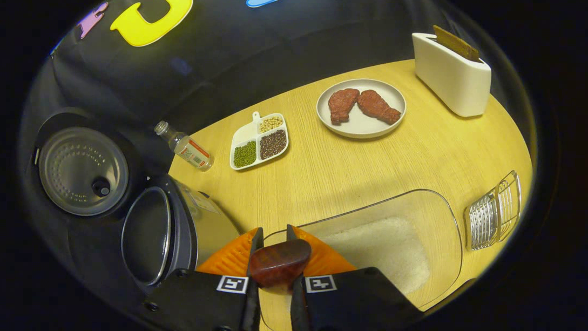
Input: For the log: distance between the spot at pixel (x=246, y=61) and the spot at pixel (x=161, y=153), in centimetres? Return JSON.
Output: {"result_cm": 68.2}
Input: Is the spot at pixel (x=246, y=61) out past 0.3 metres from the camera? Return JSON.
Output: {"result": true}
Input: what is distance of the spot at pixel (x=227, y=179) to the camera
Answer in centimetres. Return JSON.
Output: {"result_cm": 40.1}
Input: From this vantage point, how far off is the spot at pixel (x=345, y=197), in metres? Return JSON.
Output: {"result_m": 0.269}
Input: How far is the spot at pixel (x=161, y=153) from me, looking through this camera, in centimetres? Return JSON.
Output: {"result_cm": 71.7}
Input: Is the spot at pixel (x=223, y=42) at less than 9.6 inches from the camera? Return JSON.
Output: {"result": false}
